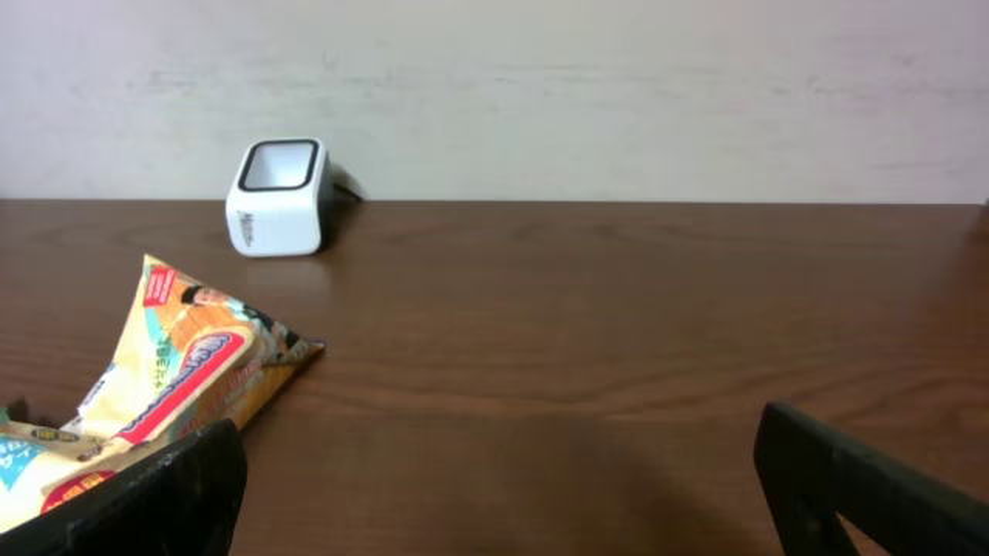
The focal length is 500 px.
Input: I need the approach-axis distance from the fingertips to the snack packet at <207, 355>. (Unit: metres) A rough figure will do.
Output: Close to 0.17 m.
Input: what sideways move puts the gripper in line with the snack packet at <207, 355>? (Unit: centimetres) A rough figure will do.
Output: For the snack packet at <207, 355>: 16 cm left.
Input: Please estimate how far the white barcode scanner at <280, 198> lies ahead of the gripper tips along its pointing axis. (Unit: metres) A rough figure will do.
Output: 0.38 m ahead.
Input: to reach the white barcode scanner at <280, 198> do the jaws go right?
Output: No
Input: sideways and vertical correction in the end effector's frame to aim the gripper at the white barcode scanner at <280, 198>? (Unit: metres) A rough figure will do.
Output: You'd move 0.20 m left and 0.06 m down.
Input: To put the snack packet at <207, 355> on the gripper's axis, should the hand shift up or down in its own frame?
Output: Move the gripper down.
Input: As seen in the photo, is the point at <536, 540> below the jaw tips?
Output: Yes.
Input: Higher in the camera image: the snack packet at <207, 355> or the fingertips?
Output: The snack packet at <207, 355> is higher in the camera image.
